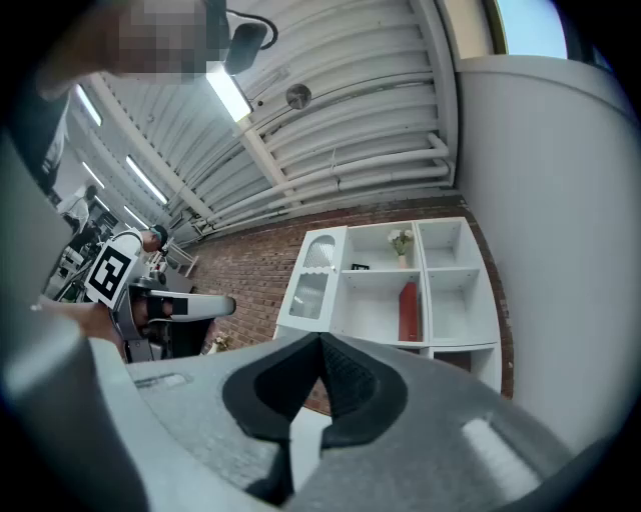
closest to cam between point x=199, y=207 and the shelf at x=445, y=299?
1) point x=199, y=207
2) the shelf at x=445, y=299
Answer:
2) the shelf at x=445, y=299
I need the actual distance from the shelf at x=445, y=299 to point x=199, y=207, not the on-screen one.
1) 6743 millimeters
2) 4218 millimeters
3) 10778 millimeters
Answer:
2) 4218 millimeters
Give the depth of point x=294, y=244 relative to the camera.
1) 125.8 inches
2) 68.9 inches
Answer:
2) 68.9 inches
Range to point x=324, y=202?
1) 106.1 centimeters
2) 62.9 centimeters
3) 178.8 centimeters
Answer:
3) 178.8 centimeters
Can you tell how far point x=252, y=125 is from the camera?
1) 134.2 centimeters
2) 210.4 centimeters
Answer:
1) 134.2 centimeters
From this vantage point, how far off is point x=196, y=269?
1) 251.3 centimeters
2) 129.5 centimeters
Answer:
1) 251.3 centimeters
